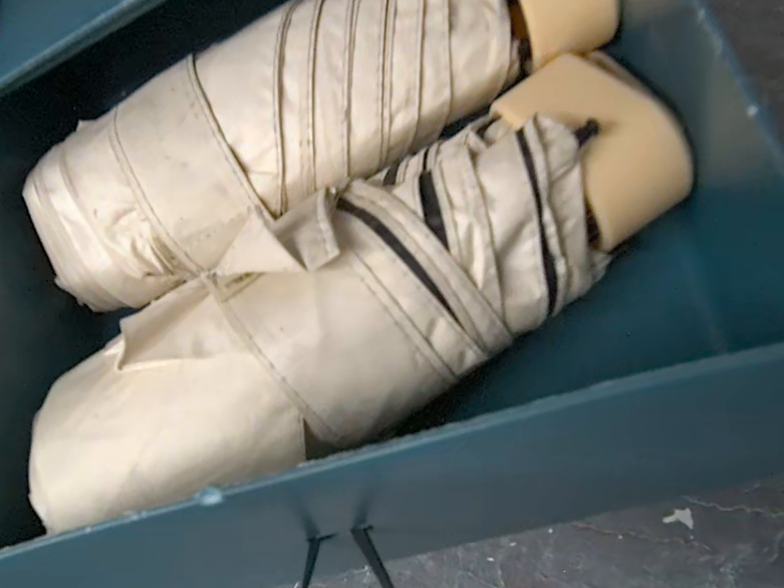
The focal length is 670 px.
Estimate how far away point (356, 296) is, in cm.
14.2
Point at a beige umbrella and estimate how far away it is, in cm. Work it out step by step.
Pixel: (358, 299)
Edge pixels: (40, 516), (648, 95)
Apparent size = sqrt((648 - 40)**2 + (516 - 95)**2) = 740 px
Real size ~ 16.1 cm
Distance = focal length * real size / apparent size = 670 * 16.1 / 740 = 14.6 cm
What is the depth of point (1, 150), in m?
0.21
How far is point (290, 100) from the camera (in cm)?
18.1
